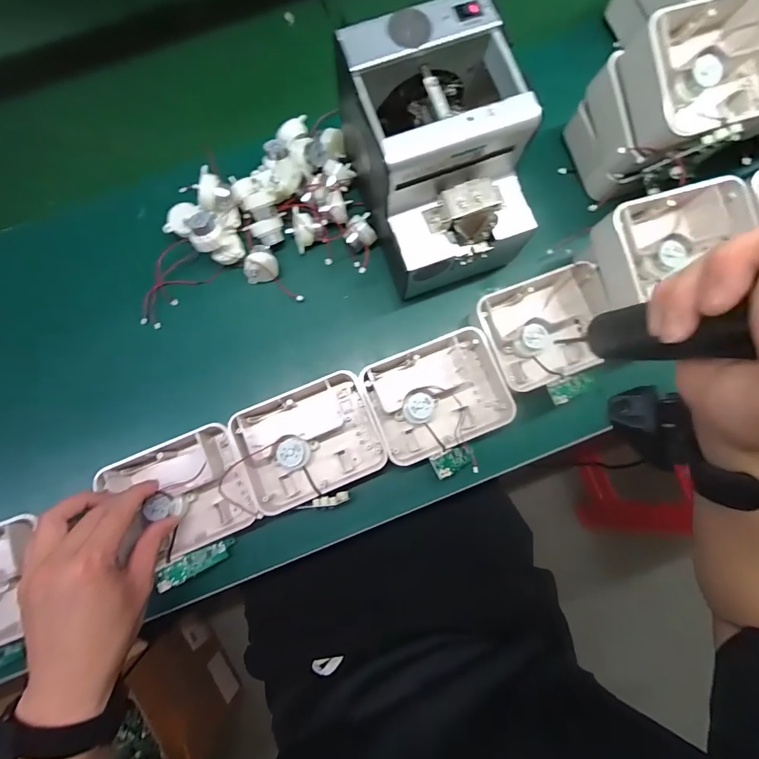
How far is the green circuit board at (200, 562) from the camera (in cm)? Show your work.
Opposite edges: (156, 584), (234, 541)
Physical size ≈ 8.3 cm
Size in pixels = sqrt((234 - 156)^2 + (584 - 541)^2) = 89 px
Focal length ≈ 400 px
Distance = focal length * physical size / size in pixels = 400 * 8.3 / 89 = 37.3 cm
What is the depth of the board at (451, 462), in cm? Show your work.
Opposite edges: (433, 470), (472, 452)
Physical size ≈ 4.0 cm
Size in pixels = sqrt((472 - 433)^2 + (470 - 452)^2) = 43 px
Distance = focal length * physical size / size in pixels = 400 * 4.0 / 43 = 37.2 cm
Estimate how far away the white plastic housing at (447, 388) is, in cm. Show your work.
Opposite edges: (375, 422), (499, 370)
Physical size ≈ 13.1 cm
Size in pixels = sqrt((499 - 375)^2 + (422 - 370)^2) = 134 px
Distance = focal length * physical size / size in pixels = 400 * 13.1 / 134 = 39.1 cm
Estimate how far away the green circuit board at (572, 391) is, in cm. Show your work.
Opposite edges: (550, 397), (591, 377)
Physical size ≈ 4.5 cm
Size in pixels = sqrt((591 - 550)^2 + (397 - 377)^2) = 46 px
Distance = focal length * physical size / size in pixels = 400 * 4.5 / 46 = 39.1 cm
